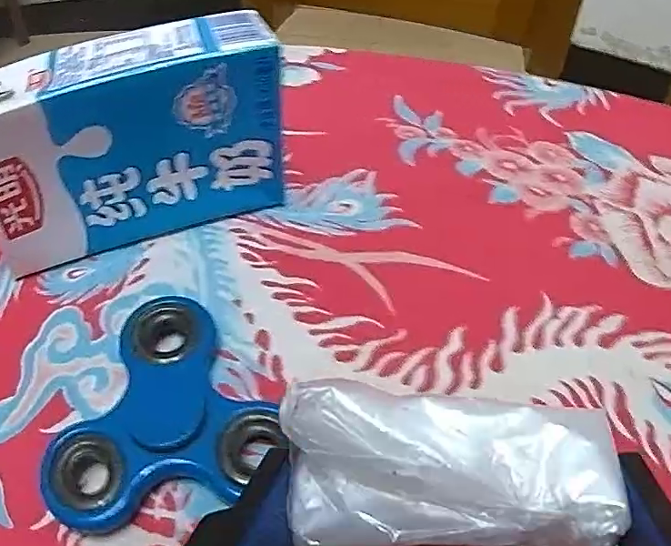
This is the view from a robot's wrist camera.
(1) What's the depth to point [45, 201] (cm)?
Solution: 16.6
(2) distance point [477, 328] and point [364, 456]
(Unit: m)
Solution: 0.077
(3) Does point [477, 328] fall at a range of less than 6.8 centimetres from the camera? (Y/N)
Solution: N.
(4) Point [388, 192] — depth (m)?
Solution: 0.212
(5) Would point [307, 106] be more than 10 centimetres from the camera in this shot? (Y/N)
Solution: Y.
